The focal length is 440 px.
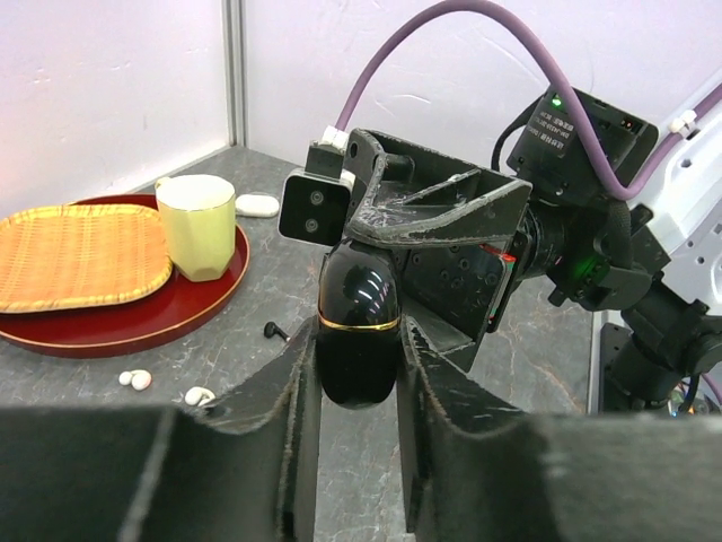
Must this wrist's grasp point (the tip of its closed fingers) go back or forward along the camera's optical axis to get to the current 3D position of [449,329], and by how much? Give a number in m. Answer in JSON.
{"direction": "forward", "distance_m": 0.050}

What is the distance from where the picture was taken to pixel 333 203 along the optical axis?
0.273 metres

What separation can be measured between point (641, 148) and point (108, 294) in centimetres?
49.7

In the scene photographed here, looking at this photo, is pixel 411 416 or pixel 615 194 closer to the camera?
pixel 411 416

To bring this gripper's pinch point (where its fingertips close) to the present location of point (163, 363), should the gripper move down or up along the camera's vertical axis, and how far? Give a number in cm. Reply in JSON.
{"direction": "down", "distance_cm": 7.3}

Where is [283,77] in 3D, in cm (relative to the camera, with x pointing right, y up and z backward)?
(-15.6, 36.5, -82.1)

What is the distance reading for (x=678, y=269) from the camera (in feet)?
1.308

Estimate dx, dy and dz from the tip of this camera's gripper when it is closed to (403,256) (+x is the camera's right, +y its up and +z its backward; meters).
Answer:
(0.019, 0.026, -0.070)

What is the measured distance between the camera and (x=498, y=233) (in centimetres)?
17.1

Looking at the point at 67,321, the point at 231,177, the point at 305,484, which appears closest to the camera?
the point at 305,484

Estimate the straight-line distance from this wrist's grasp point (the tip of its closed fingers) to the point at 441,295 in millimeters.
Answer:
67

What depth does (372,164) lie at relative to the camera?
19.6 centimetres

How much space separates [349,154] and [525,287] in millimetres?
474

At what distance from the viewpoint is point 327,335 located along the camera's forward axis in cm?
11.7

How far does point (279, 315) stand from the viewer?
0.523 metres

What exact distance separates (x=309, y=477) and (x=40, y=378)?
44.5 centimetres

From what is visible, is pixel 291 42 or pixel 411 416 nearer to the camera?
pixel 411 416

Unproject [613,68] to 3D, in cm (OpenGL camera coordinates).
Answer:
(34.0, 28.3, -60.6)

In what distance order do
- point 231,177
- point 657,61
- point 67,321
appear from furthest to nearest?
point 231,177 > point 657,61 > point 67,321

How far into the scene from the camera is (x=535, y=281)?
64.9 cm

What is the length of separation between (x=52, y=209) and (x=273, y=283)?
0.307m

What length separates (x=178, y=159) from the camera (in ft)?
2.657

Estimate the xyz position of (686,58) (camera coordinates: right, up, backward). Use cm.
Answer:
(41.3, 27.8, -56.7)

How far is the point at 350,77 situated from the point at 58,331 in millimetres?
589

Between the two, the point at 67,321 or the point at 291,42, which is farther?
the point at 291,42

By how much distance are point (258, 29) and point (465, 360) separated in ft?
2.641

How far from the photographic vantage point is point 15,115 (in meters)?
0.542
